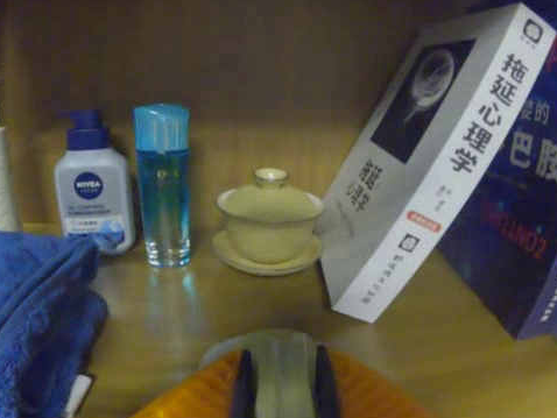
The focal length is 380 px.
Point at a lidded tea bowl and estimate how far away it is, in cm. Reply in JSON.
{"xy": [269, 224], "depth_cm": 25.9}
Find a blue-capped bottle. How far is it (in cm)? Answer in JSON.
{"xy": [162, 181], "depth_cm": 26.9}
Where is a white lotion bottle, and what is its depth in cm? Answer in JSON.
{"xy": [94, 189], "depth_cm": 27.7}
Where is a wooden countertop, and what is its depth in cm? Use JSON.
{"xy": [183, 320], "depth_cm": 23.2}
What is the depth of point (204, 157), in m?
0.35
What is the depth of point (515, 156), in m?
0.23
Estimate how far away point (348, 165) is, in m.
0.34
